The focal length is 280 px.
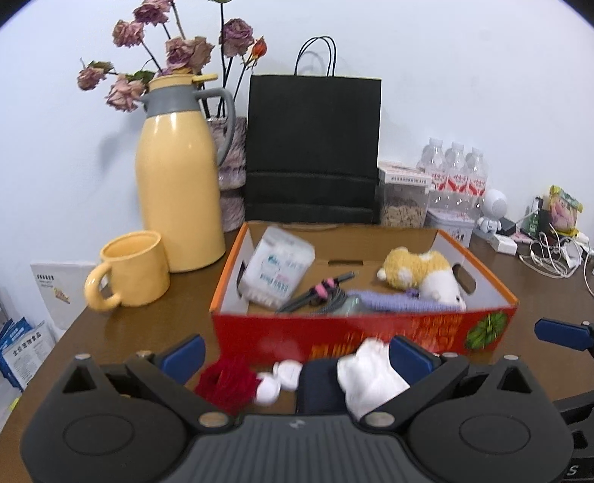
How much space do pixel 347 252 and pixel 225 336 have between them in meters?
0.274

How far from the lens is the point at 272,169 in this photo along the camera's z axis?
1.777 feet

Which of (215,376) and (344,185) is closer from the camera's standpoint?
(215,376)

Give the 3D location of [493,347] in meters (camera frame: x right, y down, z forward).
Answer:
(0.242, 0.122, 0.265)

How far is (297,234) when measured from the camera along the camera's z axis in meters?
0.445

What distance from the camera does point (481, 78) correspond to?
523 mm

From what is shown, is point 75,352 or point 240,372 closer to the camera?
point 240,372

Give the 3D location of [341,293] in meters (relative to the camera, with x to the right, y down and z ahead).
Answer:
(0.048, 0.055, 0.297)

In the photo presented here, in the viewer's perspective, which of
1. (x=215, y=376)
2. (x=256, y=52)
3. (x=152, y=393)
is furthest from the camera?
(x=256, y=52)

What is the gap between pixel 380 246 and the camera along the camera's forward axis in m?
0.456

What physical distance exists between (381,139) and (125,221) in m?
0.713

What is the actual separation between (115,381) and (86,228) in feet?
2.881

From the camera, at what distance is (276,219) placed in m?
0.575

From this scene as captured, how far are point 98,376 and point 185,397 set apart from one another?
32 millimetres

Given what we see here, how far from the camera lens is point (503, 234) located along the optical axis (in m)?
0.624

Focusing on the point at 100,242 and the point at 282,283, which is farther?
the point at 100,242

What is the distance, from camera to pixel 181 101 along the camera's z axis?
362mm

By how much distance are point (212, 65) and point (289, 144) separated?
28.8cm

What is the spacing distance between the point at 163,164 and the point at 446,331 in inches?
16.47

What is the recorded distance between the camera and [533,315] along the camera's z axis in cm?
32.7

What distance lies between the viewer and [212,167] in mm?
417

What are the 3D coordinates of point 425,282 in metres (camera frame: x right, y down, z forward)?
(0.170, 0.052, 0.344)

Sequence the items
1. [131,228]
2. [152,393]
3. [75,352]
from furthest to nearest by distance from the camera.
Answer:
[131,228]
[75,352]
[152,393]
